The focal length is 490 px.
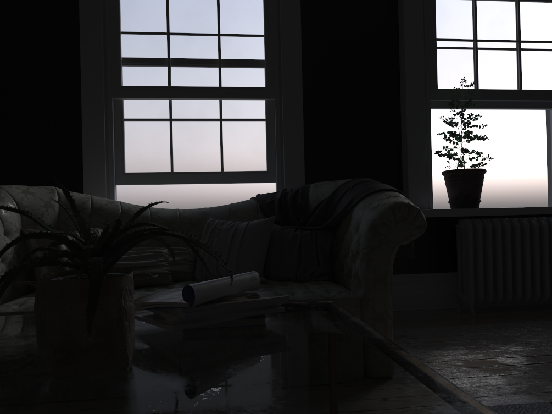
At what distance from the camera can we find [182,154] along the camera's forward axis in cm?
420

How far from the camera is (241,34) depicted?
423cm

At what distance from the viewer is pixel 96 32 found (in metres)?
4.03

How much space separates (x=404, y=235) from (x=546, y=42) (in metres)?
3.11

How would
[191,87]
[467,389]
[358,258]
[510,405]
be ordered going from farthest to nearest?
1. [191,87]
2. [358,258]
3. [467,389]
4. [510,405]

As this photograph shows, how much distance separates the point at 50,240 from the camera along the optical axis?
306cm

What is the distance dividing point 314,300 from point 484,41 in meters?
3.23

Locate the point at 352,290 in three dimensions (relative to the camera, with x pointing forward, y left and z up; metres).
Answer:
(2.83, -0.45, -0.48)

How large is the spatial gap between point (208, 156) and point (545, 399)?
301cm

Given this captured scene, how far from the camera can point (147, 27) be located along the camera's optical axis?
4139 mm

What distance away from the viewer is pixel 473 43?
4.50 meters

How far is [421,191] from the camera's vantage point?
4343 mm

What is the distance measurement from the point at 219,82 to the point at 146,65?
2.05 feet

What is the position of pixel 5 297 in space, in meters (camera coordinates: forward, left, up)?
(2.80, 1.56, -0.52)

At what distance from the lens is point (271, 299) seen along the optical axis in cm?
135

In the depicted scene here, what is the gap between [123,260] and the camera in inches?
119

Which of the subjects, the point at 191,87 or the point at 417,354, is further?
the point at 191,87

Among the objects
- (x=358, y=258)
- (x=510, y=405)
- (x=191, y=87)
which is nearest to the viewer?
(x=510, y=405)

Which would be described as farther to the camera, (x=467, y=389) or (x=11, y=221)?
(x=11, y=221)

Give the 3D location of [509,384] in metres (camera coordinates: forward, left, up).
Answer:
(2.44, -1.18, -0.89)

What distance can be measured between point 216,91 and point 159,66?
52cm

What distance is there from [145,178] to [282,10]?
1.86 metres

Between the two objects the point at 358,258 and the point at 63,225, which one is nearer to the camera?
the point at 358,258
